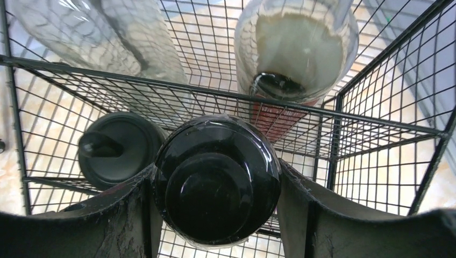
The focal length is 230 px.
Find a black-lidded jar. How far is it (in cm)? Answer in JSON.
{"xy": [215, 182], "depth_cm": 9.4}
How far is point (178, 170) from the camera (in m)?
0.097
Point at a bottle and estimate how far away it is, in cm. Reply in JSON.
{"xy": [297, 40], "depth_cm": 11.1}
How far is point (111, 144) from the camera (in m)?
0.154
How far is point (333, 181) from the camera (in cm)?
26.5
